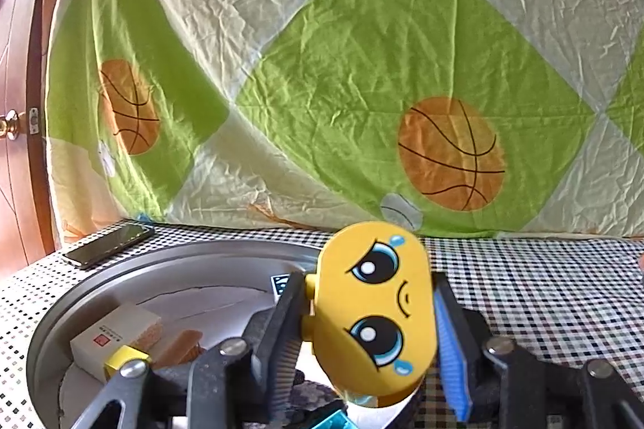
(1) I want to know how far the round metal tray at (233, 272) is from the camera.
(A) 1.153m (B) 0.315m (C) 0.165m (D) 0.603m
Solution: (B) 0.315m
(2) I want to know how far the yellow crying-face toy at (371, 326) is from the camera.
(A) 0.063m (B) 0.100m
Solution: (B) 0.100m
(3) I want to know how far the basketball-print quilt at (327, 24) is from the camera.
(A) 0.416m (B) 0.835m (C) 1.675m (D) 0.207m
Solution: (A) 0.416m
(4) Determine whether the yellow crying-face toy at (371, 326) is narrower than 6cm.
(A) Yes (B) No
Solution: (A) Yes
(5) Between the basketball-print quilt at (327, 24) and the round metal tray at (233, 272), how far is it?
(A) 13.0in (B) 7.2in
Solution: (A) 13.0in
